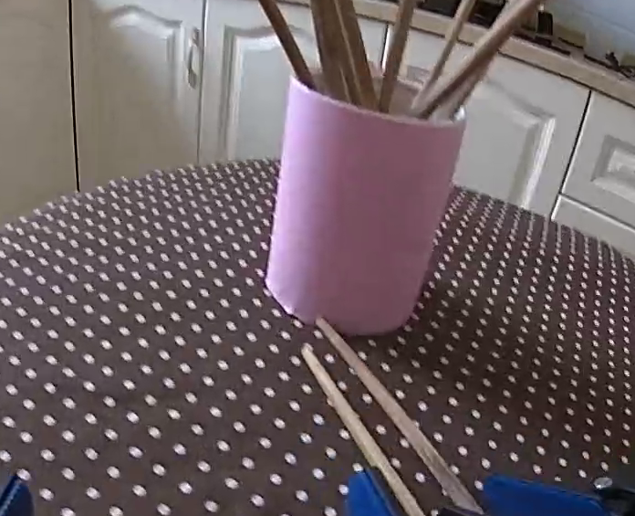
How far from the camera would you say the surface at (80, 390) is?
~23 cm
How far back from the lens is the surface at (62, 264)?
~30 cm
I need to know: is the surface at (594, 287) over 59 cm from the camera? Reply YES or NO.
NO
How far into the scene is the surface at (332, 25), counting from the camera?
~21 cm
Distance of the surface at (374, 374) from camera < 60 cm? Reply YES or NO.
YES
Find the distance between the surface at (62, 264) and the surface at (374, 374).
~19 cm
